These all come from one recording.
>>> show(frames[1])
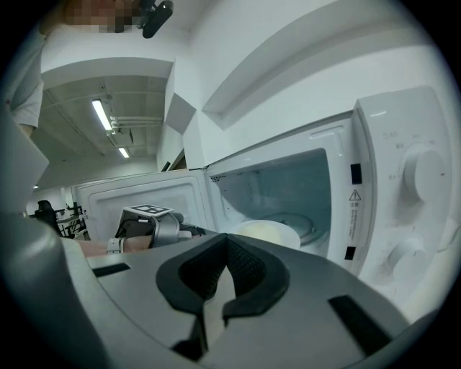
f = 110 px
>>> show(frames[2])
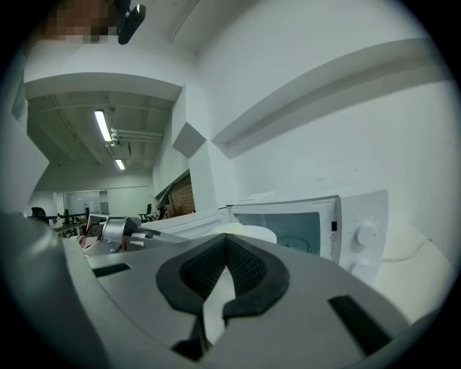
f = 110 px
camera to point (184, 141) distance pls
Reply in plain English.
In this image, the depth of point (184, 141) is roughly 882mm.

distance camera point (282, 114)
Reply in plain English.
The z-distance from the camera to point (282, 114) is 544mm.

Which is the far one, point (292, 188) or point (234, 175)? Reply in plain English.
From the camera's viewpoint, the farther of point (292, 188) and point (234, 175) is point (234, 175).

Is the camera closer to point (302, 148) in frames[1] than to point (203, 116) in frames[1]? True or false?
true

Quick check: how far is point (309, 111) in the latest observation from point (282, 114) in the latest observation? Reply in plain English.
Measured in 3D, the distance from point (309, 111) in the latest observation to point (282, 114) in the latest observation is 154mm.

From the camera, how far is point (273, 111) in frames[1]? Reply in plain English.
Along the camera's viewing axis, point (273, 111) in frames[1] is 459mm out.

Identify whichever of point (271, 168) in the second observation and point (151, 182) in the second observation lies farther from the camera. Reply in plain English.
Of the two, point (271, 168) in the second observation and point (151, 182) in the second observation, the farther is point (151, 182) in the second observation.

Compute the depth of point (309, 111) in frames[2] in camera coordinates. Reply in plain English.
The estimated depth of point (309, 111) in frames[2] from the camera is 433mm.

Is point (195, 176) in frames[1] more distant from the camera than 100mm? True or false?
true

